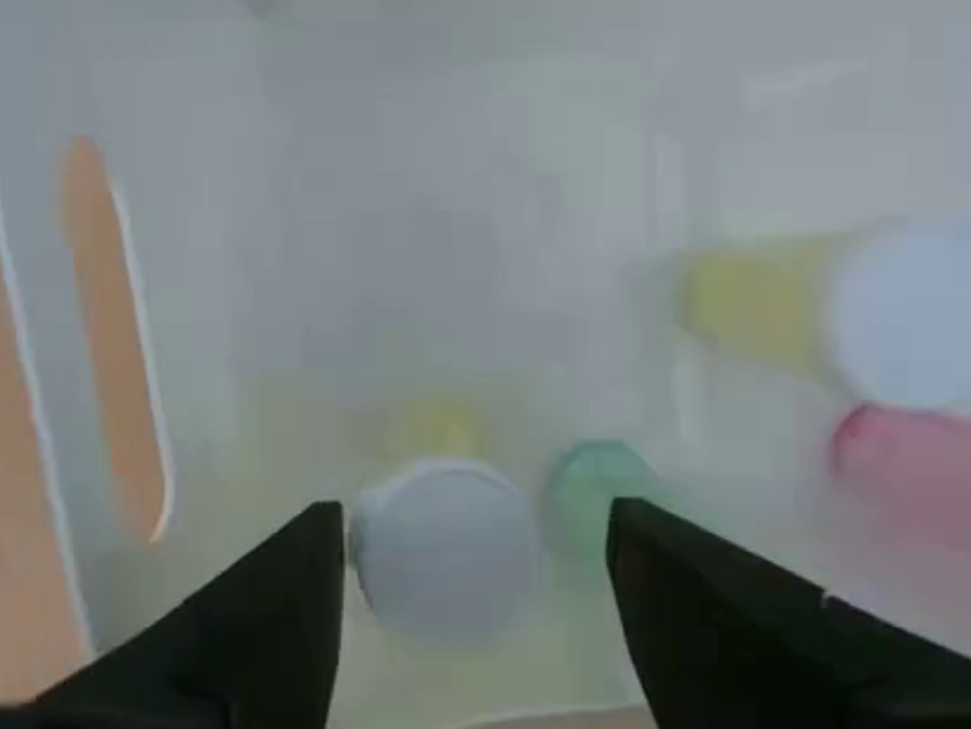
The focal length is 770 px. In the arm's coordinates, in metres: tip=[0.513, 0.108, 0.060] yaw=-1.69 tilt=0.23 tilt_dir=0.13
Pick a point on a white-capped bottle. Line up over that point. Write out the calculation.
White-capped bottle: pixel (444, 547)
Going straight down, the gripper lands at: (487, 541)
Gap right in the image: about -0.006 m
Gap up in the image: about 0.001 m
Image right, in the arm's axes = (cos(yaw), sin(yaw)) = (cos(-1.69), sin(-1.69)) = (-0.119, -0.993)
Image up, in the arm's axes = (-sin(yaw), cos(yaw)) = (0.993, -0.119)
Move = gap right * image right + gap up * image up = -0.006 * (-0.119, -0.993) + 0.001 * (0.993, -0.119) = (0.002, 0.006) m
Target = tip + move = (0.513, 0.108) + (0.002, 0.006) = (0.515, 0.114) m
Distance to move = sqrt(0.002^2 + 0.006^2) = 0.006 m
Lined up before moving (within 0.02 m)? 0.006 < 0.02, so yes
